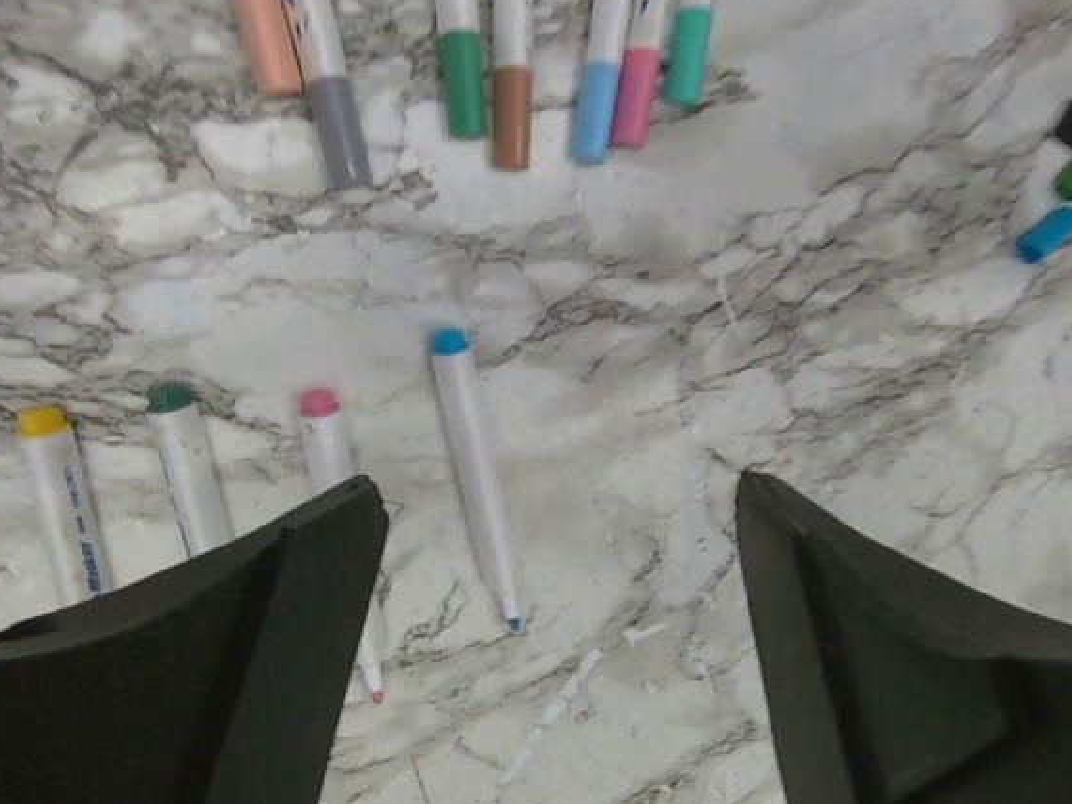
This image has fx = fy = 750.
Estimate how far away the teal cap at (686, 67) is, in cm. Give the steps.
Real span ≈ 3.1 cm
Opposite edges: (681, 104), (696, 7)
Span in pixels = √((696 − 681)² + (104 − 7)²) = 98 px
Distance from the camera = focal length × real span / span in pixels = 750 × 3.1 / 98 = 23.7 cm
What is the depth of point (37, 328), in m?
0.207
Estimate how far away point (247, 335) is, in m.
0.227
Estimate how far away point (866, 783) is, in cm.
8.3
